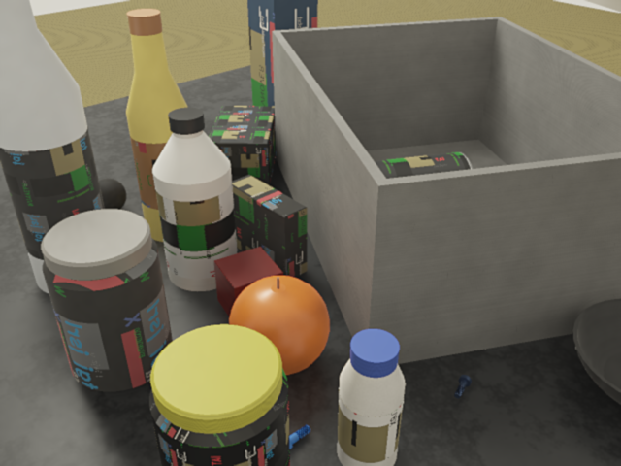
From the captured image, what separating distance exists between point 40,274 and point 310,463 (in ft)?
1.04

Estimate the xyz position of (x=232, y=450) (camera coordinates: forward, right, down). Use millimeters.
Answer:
(343, -43, 121)

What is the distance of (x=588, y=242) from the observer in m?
0.48

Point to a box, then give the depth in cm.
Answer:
(271, 224), 58.4 cm

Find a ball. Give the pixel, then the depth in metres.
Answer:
(113, 193), 0.689 metres

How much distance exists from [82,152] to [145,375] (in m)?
0.20

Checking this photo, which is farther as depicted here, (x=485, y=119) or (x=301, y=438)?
(x=485, y=119)

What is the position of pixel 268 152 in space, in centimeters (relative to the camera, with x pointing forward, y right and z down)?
(73.7, -5.0, -9.6)

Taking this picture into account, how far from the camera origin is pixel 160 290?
18.47 inches

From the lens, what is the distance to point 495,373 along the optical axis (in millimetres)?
500

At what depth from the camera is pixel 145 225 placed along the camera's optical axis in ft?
1.50

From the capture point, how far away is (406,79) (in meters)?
0.80

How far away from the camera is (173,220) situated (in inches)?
21.71

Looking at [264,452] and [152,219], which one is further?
[152,219]

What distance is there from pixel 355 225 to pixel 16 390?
29.6 cm

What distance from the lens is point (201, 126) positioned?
0.53 metres

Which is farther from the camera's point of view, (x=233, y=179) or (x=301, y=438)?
(x=233, y=179)

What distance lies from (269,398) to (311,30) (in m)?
0.52

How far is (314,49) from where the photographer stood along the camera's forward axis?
75.5cm
